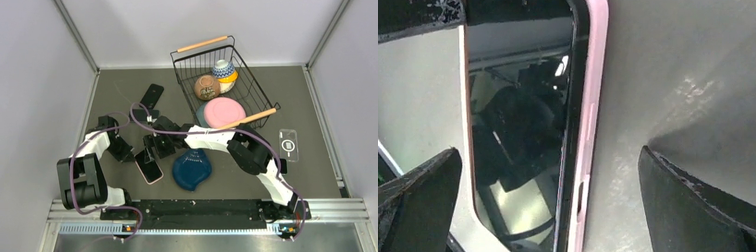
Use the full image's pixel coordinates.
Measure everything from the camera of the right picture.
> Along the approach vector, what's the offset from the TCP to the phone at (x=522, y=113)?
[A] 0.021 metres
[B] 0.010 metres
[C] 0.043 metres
[A]
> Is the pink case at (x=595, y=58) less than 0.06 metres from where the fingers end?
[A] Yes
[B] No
[A]
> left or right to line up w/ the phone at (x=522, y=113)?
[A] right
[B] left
[B]
